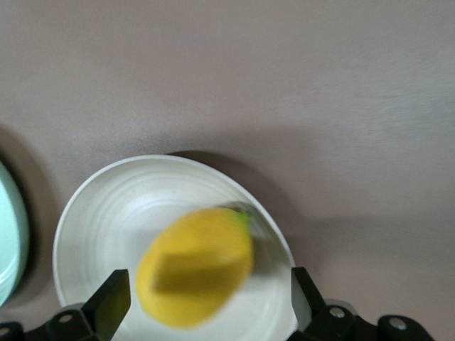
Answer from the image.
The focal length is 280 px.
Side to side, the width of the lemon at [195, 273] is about 0.055 metres.
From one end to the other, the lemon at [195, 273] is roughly 0.081 metres.
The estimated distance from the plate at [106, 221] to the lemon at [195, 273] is 0.100 metres.
